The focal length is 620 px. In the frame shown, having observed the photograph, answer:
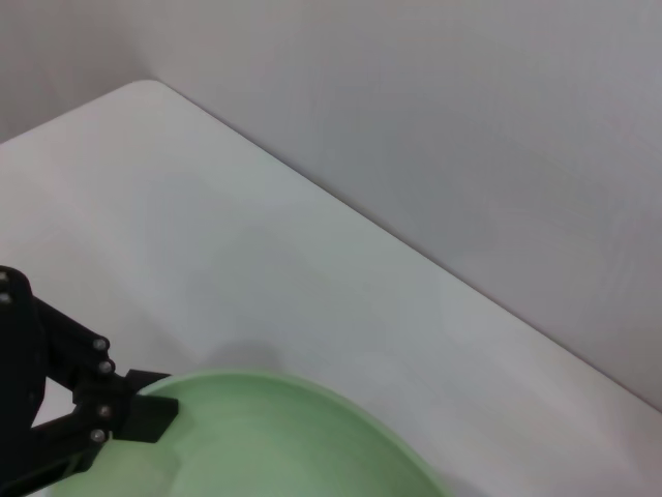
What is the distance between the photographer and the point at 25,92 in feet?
3.407

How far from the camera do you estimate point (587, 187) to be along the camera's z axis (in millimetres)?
375

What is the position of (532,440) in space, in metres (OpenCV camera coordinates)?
(0.124, 0.122, 0.404)

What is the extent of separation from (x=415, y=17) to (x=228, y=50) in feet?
0.735

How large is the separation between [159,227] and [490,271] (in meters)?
0.277

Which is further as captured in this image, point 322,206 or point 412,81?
point 322,206

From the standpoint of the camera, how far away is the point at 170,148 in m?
0.618

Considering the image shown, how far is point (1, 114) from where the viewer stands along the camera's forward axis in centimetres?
115.8

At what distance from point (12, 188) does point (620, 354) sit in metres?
0.524

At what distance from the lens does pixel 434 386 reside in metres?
0.428

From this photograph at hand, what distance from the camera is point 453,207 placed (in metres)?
0.470

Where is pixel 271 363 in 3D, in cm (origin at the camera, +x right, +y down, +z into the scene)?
(-4.7, 8.0, 43.9)

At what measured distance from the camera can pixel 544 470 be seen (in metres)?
0.390

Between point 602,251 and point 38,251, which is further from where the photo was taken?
point 38,251

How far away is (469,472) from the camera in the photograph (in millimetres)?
388

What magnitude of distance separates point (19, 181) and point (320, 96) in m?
0.295

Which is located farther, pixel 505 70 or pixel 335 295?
pixel 335 295

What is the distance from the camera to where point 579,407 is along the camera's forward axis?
0.420 metres

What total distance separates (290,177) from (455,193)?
0.612 ft

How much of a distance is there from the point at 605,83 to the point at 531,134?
0.059 metres

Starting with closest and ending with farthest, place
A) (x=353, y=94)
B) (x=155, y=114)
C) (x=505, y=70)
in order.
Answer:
1. (x=505, y=70)
2. (x=353, y=94)
3. (x=155, y=114)

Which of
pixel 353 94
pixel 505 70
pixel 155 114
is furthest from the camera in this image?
pixel 155 114

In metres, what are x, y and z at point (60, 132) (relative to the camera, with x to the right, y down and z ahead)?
(-0.280, -0.119, 0.639)
